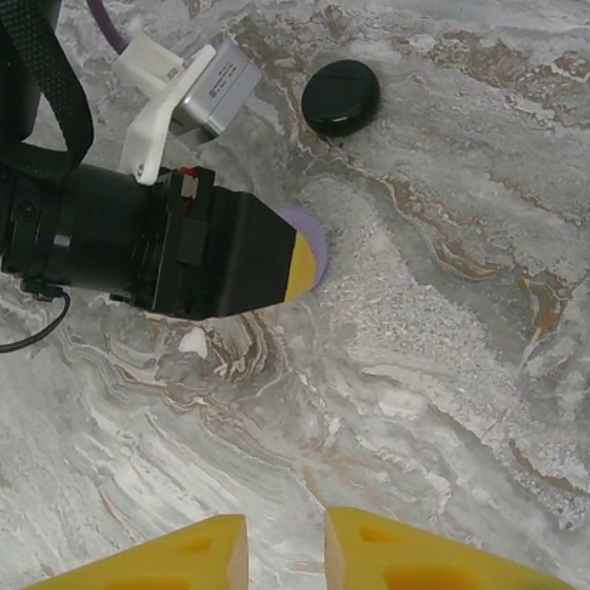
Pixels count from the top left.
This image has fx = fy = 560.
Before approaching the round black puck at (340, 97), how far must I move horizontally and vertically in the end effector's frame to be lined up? Right: 37 mm; up: 53 mm.
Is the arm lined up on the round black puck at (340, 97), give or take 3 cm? no
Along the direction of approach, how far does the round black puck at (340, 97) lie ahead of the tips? 293 mm.
